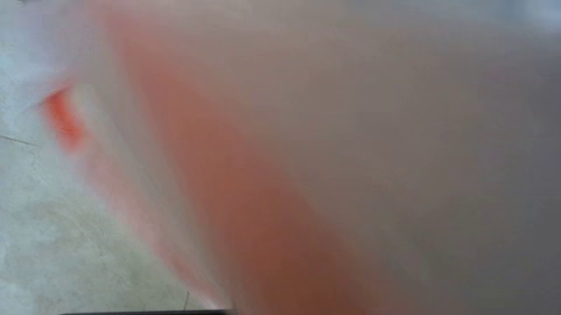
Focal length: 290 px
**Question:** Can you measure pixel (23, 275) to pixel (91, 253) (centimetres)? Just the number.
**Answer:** 12.5

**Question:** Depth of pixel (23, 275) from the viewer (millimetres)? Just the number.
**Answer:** 453

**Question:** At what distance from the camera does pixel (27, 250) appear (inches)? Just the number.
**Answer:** 17.1

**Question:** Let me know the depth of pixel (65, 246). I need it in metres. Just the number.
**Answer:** 0.433

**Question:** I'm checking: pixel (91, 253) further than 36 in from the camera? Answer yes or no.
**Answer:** no

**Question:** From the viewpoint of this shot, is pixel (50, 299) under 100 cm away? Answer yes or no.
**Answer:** yes

